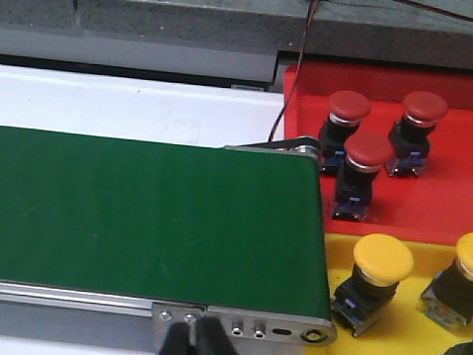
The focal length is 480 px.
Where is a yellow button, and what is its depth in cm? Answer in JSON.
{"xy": [381, 256], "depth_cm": 31.5}
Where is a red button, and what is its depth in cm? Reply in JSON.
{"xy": [348, 104], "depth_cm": 42.6}
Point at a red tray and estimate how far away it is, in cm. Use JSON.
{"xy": [460, 195], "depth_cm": 46.1}
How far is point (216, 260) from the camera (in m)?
0.320
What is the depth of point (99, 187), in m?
0.361
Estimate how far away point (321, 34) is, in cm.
50.2
